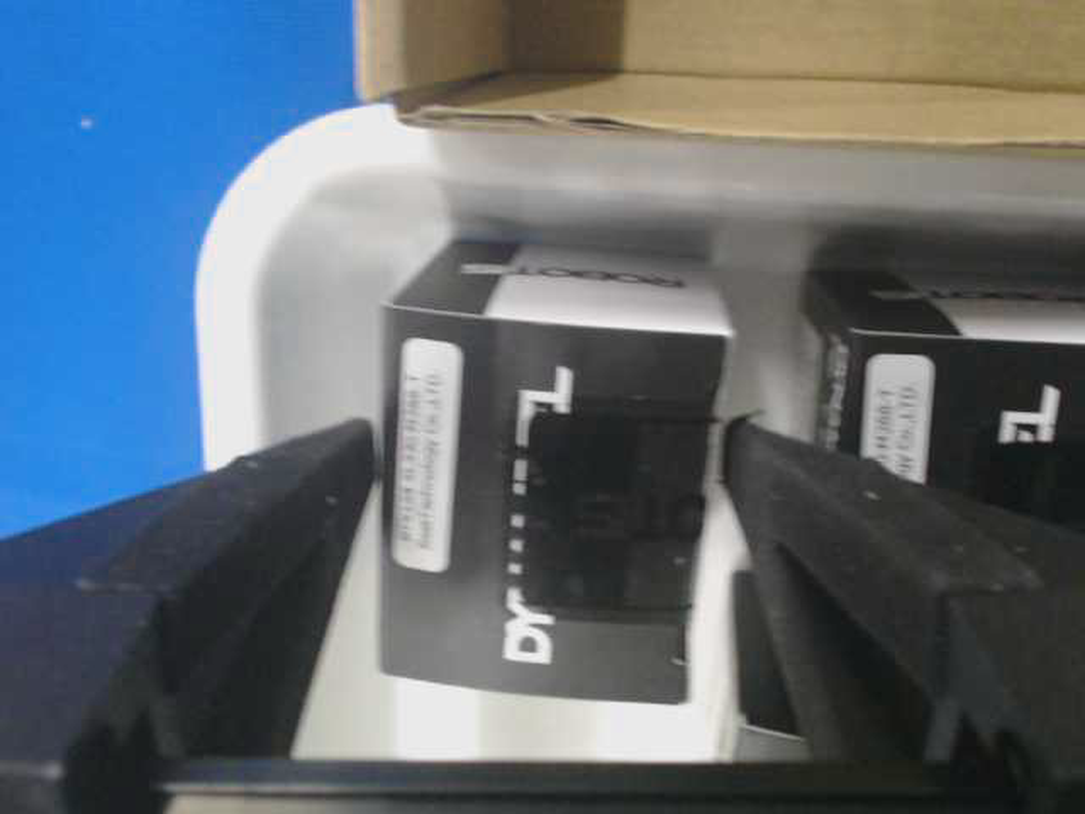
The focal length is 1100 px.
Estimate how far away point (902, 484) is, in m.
0.12
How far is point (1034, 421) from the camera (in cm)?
14.9
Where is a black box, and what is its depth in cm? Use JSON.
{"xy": [551, 373], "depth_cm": 15.0}
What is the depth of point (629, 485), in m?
0.15
